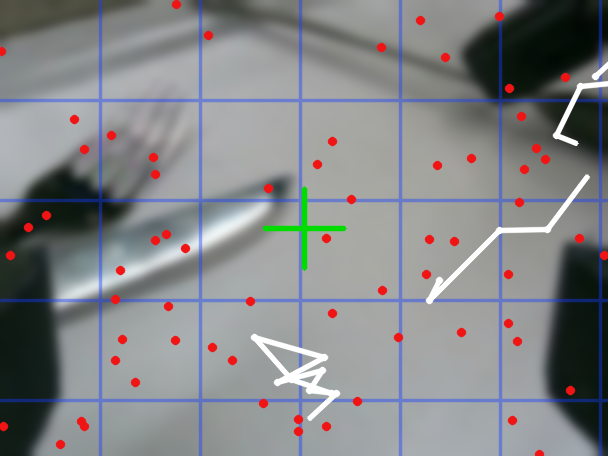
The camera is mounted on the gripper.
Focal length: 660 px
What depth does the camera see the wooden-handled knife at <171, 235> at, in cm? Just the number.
17.4
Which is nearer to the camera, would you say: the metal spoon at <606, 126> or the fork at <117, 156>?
fork
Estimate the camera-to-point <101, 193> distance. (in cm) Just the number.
17.7
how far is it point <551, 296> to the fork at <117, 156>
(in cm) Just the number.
14.0
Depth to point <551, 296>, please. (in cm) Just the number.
21.3
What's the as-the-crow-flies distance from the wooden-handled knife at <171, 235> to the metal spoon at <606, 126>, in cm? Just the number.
18.2
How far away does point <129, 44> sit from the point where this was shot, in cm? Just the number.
22.2
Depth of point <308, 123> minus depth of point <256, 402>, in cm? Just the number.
7.1
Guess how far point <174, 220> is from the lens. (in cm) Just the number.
17.6
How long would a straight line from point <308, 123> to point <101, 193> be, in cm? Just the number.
8.0
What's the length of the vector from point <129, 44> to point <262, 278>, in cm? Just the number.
10.0
